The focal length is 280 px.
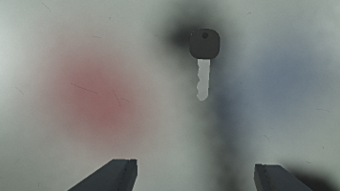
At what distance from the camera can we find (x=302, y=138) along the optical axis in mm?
193

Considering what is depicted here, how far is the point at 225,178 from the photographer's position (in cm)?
20.9

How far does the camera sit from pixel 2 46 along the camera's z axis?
18.8cm

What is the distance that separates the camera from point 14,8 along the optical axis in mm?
178

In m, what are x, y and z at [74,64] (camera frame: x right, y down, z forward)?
(-0.063, -0.021, 0.188)

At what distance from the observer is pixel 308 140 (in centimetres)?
19.3

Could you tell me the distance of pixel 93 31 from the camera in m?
0.179

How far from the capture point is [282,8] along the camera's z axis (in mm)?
163

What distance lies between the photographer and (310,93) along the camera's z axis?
0.181 metres

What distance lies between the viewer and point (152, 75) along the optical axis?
0.611 ft
